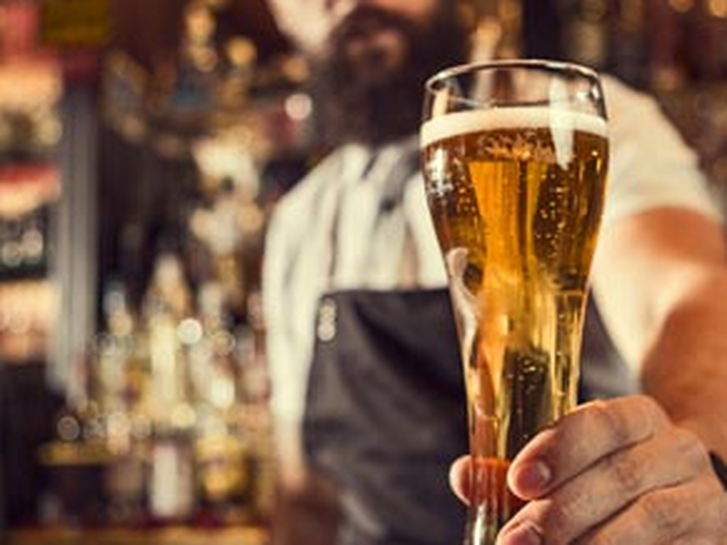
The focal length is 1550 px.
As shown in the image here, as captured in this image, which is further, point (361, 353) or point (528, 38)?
point (528, 38)

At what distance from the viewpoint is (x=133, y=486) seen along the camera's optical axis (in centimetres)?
370

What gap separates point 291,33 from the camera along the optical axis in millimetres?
2075

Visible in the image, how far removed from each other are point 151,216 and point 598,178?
11.4 ft

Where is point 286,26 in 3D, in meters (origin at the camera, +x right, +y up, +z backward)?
(-0.10, 0.33, -2.08)

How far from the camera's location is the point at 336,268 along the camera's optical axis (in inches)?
80.9

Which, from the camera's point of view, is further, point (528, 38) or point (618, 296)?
point (528, 38)

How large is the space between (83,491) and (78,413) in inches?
8.8

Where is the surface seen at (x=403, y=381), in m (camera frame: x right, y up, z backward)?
(0.05, -0.12, -1.77)

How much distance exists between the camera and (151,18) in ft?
13.9

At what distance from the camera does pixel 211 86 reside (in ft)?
13.4

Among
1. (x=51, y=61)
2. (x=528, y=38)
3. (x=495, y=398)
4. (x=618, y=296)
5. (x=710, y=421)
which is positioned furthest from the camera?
(x=51, y=61)

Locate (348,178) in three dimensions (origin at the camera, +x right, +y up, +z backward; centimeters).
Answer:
(-2, 13, -209)

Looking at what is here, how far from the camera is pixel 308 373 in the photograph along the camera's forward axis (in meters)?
1.91

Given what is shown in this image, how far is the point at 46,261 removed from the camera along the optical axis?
4.20 metres

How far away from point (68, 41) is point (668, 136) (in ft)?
8.69

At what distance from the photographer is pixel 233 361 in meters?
3.89

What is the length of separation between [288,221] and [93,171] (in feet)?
6.44

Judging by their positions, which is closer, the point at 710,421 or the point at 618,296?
the point at 710,421

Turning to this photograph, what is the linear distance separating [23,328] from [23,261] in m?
0.36

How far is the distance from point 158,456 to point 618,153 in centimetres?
221

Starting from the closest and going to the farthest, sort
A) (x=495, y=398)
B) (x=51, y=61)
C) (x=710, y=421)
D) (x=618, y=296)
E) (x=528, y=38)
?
(x=495, y=398) < (x=710, y=421) < (x=618, y=296) < (x=528, y=38) < (x=51, y=61)

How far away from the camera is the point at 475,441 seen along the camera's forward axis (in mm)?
811
